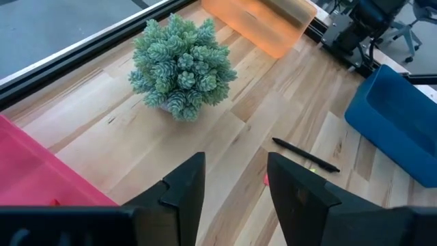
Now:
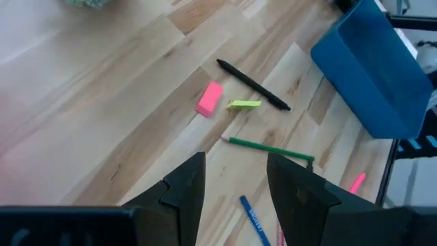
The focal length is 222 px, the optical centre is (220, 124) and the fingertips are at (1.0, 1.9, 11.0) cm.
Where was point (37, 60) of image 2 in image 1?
[151, 162]
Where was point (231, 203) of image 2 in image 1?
out of view
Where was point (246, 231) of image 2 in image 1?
out of view
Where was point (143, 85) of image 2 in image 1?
[222, 169]
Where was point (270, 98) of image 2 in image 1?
[320, 163]
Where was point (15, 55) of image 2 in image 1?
[138, 160]
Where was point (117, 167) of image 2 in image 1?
[215, 239]
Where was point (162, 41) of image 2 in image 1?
[230, 131]
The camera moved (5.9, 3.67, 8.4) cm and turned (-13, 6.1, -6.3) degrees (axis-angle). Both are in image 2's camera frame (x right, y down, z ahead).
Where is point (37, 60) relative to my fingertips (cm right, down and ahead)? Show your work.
In image 1: (151, 162)
Lens distortion: small
Without the rotation = (151, 162) rotated by (13, -6.1, 6.3) degrees = (124, 102)
Shift in x = 124 - 37 = 87 px
Pixels from centre = 124 - 220 = -96 px
Depth = (focal length × move right - pixels from centre × move ahead) / shift = (222 × 5.9 - (-96) × 8.4) / 87 = (1309.8 - (-806.4)) / 87 = 2116.2 / 87 = 24.3 cm
Right of the camera ≈ -20.3 cm
Down from the camera ≈ -7.2 cm
From the fingertips = (right, down, depth) - fingertips = (-20.3, -7.2, 24.3) - (1.0, 1.9, 11.0) = (-21.3, -9.1, 13.3) cm
Between the fingers? no
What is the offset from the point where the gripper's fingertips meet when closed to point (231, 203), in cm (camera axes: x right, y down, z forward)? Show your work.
In image 1: out of view, so can't triangulate
Depth by eye ≈ 29.5 cm
Right of the camera = (x - centre x) × depth / focal length = (231 - 220) × 29.5 / 222 = 1.5 cm
Down from the camera = (y - centre y) × depth / focal length = (203 - 124) × 29.5 / 222 = 10.5 cm
From the fingertips = (right, down, depth) - fingertips = (1.5, 10.5, 29.5) - (1.0, 1.9, 11.0) = (0.5, 8.6, 18.5) cm
Between the fingers? no
